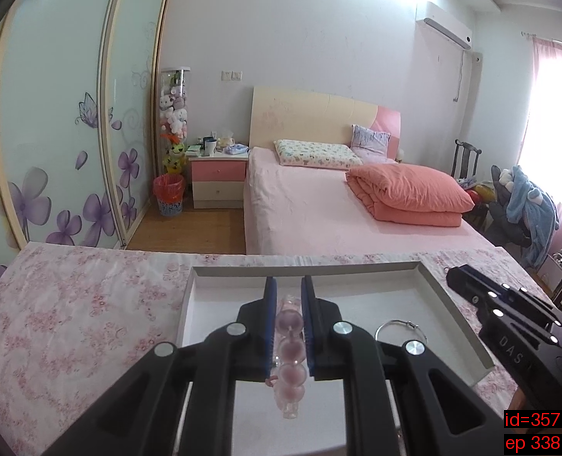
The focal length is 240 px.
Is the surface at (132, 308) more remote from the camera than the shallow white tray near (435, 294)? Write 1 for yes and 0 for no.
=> 0
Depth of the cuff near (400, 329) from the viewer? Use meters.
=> I'd estimate 0.25 m.
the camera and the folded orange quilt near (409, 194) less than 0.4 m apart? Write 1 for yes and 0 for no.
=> 0
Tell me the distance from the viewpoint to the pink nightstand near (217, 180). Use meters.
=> It's 1.83 m away.
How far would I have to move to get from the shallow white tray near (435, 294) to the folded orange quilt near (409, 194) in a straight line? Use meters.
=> 0.94 m
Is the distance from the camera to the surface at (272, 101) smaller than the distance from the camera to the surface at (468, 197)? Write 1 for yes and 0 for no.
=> 0
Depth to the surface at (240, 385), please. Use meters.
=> Approximately 0.18 m.
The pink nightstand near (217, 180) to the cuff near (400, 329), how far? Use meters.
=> Around 1.79 m.
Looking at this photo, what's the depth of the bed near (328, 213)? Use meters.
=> Looks like 1.17 m.
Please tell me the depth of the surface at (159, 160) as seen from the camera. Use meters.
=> Estimated at 1.92 m.
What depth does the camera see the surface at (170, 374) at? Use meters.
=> Roughly 0.06 m.
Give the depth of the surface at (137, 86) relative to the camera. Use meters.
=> Somewhere near 1.30 m.
